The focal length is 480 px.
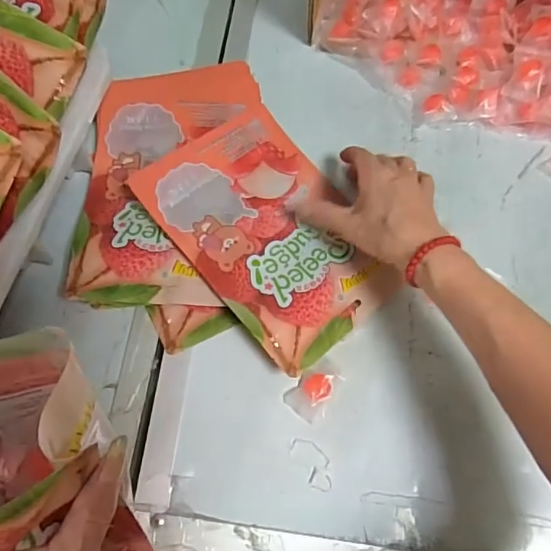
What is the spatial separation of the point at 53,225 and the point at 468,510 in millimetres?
430

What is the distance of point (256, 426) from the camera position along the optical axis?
15.09 inches

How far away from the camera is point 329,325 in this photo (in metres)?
0.393

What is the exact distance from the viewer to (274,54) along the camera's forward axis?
51.3cm

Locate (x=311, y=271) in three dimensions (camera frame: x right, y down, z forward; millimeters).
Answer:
(31, -3, 408)

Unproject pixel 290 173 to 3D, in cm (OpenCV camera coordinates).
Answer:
(1.4, -9.8, 45.1)

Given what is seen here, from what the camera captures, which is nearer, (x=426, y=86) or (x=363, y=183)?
(x=363, y=183)

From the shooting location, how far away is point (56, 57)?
34.2cm

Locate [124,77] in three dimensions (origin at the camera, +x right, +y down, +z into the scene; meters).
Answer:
(-0.161, -0.211, 0.501)

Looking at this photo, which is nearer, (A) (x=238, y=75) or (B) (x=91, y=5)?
(B) (x=91, y=5)

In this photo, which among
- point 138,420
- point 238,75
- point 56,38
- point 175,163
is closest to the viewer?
point 56,38

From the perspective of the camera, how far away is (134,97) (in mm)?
474

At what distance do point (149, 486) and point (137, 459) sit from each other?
0.022m

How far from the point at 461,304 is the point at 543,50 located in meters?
0.316

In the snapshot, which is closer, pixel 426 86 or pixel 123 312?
pixel 123 312

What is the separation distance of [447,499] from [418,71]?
408mm

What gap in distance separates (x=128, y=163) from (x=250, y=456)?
0.946 feet

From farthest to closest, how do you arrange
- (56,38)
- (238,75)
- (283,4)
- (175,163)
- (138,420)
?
(283,4)
(238,75)
(175,163)
(138,420)
(56,38)

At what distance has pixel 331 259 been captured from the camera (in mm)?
416

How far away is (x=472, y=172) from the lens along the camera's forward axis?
469mm

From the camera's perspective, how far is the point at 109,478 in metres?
0.224

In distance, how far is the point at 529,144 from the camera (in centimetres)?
48.0

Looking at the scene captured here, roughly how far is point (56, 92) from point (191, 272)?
0.559 feet
